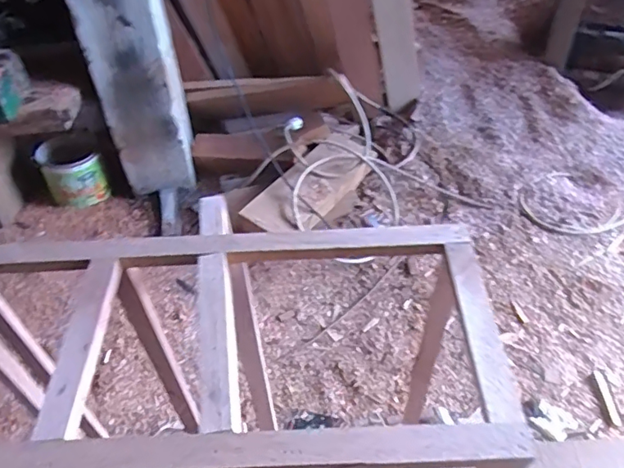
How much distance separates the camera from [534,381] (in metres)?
1.154

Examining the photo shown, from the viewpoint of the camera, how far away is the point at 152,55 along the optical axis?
1.287 metres

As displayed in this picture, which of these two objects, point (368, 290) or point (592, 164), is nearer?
point (368, 290)

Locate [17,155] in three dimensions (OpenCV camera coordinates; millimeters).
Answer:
(-847, -227, 1503)

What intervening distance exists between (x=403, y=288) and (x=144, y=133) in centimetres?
81.1

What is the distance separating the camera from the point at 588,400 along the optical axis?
1117 mm

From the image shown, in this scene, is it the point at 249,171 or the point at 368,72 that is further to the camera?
the point at 368,72

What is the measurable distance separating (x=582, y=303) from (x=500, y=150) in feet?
1.806

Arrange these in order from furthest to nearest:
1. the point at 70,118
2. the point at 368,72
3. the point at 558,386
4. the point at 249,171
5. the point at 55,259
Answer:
the point at 368,72
the point at 249,171
the point at 70,118
the point at 558,386
the point at 55,259

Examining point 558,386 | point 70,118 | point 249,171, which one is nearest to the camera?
point 558,386

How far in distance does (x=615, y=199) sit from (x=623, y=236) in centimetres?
13.4

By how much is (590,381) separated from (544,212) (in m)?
0.502

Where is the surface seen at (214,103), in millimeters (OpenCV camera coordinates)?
(-295, -394, 1577)

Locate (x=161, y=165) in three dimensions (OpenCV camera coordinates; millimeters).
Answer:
(-429, -195, 1492)

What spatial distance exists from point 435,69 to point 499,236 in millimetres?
731

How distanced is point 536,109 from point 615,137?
0.250 m

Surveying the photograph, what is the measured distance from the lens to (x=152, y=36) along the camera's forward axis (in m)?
1.245

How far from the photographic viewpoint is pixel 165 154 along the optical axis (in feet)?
4.841

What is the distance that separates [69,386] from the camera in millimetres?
393

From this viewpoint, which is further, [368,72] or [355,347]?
[368,72]

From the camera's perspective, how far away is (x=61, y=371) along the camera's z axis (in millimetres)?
401

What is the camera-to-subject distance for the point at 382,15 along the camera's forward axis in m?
1.581

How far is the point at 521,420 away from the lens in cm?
36.4
